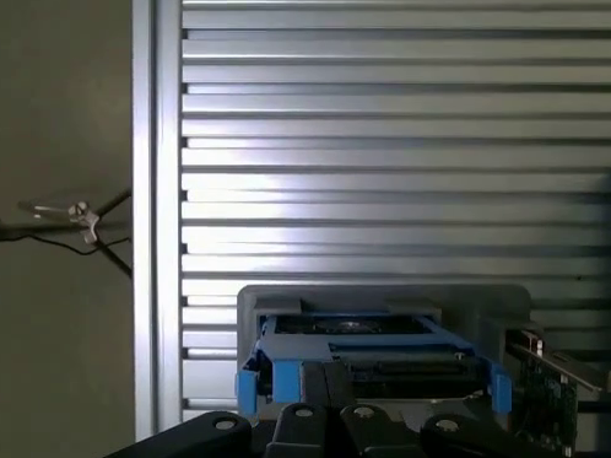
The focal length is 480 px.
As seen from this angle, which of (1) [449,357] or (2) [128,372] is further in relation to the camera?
(2) [128,372]

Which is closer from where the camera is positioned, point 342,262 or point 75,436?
point 342,262

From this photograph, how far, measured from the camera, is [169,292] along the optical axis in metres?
0.363

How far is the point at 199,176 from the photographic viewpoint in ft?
1.189

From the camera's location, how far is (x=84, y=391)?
1194 mm

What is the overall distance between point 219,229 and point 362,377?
0.617ft

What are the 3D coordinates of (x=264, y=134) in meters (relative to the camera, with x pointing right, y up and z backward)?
(-0.031, 0.071, -0.363)

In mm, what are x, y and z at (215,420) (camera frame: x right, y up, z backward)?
(-20, -42, -103)

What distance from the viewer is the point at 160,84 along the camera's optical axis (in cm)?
36.9

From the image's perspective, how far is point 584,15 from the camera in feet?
1.202

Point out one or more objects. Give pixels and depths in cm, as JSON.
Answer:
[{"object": "disk", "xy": [366, 353], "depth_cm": 23.8}]

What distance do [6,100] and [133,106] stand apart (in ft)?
3.543

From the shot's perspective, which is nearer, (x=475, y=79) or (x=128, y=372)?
(x=475, y=79)

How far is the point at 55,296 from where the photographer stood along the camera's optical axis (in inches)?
46.93

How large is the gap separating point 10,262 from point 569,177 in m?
1.266

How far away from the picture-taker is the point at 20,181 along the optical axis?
119.6 cm

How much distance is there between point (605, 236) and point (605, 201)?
26 mm

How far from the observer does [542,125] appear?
0.368 m
